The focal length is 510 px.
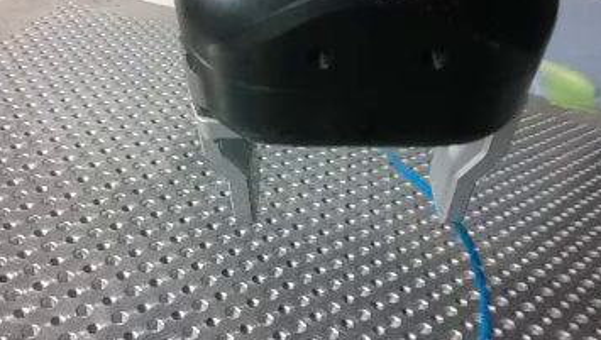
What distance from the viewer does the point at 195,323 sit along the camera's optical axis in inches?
11.71

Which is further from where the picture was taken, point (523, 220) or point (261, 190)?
point (523, 220)

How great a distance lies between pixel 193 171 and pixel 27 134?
0.134m

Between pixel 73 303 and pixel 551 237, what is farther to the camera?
pixel 551 237

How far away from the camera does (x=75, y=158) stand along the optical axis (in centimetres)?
40.0

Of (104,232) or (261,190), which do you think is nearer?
(104,232)

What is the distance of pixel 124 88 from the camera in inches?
19.77

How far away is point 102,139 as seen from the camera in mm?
426

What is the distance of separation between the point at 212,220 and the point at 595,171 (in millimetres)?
436

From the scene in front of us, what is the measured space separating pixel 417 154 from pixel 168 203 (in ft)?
0.832

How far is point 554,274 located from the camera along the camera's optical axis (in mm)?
401

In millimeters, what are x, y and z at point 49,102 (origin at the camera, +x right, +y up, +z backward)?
(-220, 59, -458)

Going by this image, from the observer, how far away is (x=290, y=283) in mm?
338

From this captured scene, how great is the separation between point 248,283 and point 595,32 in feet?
2.970

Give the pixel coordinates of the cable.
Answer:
(483, 303)

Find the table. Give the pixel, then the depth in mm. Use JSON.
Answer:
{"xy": [112, 217], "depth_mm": 355}

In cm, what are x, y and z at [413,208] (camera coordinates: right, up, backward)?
(9.7, -3.3, -43.6)

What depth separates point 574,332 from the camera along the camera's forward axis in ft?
1.160

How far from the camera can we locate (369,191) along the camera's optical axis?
443 millimetres
